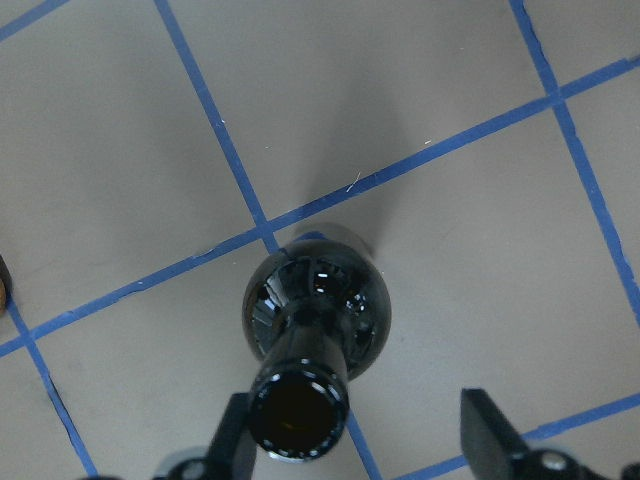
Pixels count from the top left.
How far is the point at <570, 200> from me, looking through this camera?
34.4 cm
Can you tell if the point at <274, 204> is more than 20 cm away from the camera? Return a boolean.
true
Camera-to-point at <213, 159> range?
37.3 cm
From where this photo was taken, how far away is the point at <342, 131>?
35.8 cm
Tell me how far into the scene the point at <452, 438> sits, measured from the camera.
37.7 cm
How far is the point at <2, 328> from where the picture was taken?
41.4 cm
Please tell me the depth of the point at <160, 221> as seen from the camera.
38.4 cm
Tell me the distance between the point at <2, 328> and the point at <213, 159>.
25.1 cm
